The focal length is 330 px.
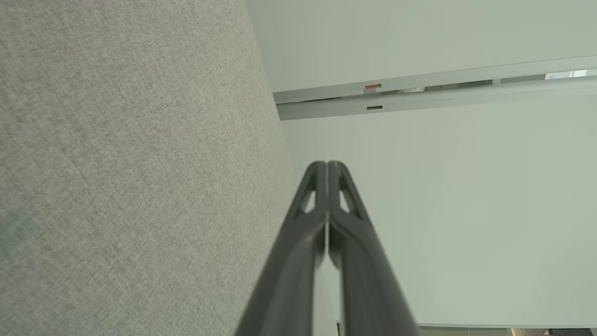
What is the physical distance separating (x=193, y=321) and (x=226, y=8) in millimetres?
265

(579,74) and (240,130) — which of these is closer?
(240,130)

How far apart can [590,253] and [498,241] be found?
0.25 m

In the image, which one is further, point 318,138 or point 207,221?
point 318,138

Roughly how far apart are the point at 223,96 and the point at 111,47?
11.3cm

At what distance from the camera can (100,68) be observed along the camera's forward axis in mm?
166

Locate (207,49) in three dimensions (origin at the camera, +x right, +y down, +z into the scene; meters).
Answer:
(-0.073, -0.097, 0.261)

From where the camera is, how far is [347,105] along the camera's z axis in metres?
0.71

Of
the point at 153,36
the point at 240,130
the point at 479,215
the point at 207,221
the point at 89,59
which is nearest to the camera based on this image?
the point at 89,59

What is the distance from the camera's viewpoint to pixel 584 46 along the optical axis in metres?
0.54

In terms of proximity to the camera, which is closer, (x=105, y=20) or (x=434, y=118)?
(x=105, y=20)

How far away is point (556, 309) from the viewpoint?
98.0cm

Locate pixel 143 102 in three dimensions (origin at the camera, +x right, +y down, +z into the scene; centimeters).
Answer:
(-9.0, -3.9, 19.1)

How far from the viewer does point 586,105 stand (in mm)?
599

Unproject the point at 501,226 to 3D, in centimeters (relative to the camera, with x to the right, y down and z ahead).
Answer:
(54.9, 15.9, 83.7)

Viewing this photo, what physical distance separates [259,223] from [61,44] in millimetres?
222

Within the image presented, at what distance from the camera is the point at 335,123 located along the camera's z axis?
0.75 meters

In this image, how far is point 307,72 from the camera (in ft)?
2.23

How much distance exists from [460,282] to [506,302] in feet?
0.60

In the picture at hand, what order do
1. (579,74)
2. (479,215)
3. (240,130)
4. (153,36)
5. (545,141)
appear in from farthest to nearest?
1. (479,215)
2. (545,141)
3. (579,74)
4. (240,130)
5. (153,36)

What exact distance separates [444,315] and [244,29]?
1179 mm

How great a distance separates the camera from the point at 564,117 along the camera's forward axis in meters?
0.62

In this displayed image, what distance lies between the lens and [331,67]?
2.174 feet
